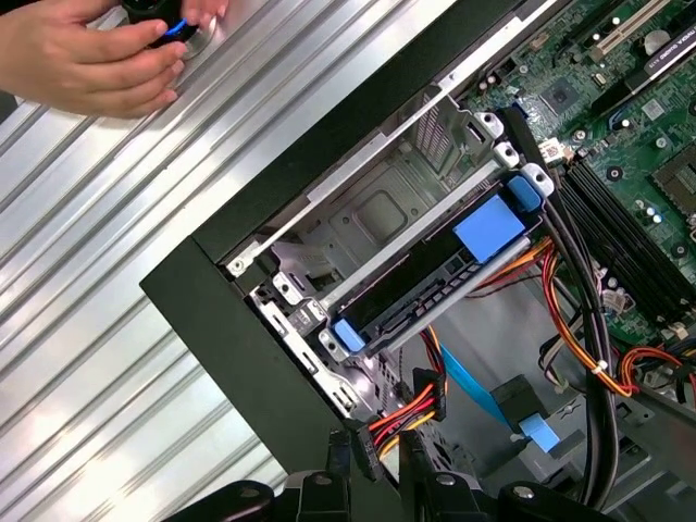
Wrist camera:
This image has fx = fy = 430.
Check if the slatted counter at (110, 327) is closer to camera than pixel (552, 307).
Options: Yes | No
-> No
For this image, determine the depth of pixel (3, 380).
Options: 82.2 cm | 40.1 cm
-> 40.1 cm
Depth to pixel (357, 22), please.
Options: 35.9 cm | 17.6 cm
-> 35.9 cm
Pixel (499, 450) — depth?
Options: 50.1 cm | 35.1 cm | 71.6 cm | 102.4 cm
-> 35.1 cm
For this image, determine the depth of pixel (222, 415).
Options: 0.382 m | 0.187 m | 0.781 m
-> 0.382 m
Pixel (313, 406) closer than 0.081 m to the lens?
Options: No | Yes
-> No
